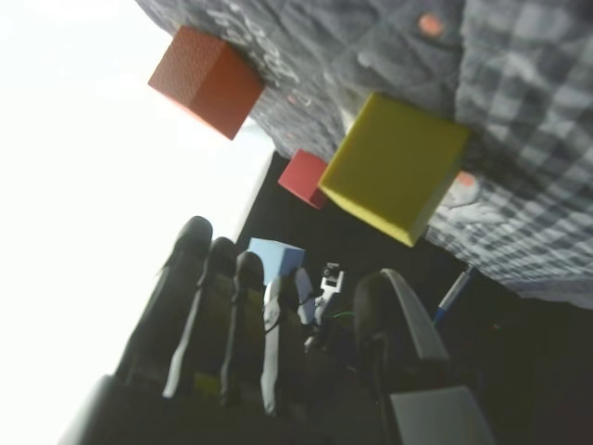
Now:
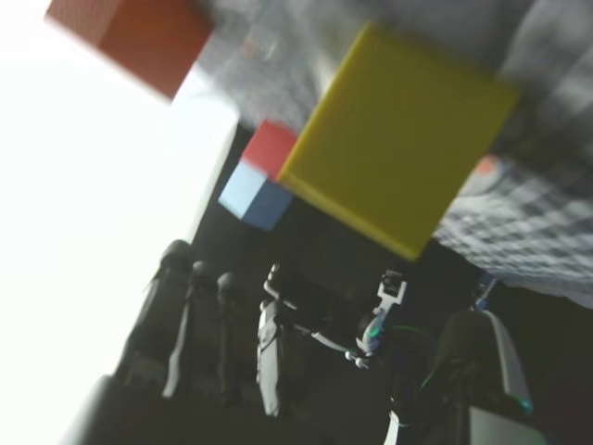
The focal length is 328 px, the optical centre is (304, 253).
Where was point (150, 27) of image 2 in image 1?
[223, 86]
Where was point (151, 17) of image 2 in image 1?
[224, 79]
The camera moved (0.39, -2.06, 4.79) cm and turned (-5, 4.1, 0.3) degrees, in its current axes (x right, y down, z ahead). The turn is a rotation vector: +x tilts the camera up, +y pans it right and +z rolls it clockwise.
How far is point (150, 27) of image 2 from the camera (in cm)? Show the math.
In image 1: (223, 86)
Lens distortion: too large to triangulate
Depth ≈ 14.4 cm
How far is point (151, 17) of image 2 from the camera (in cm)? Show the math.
In image 1: (224, 79)
Lens distortion: too large to triangulate
Depth ≈ 14.2 cm
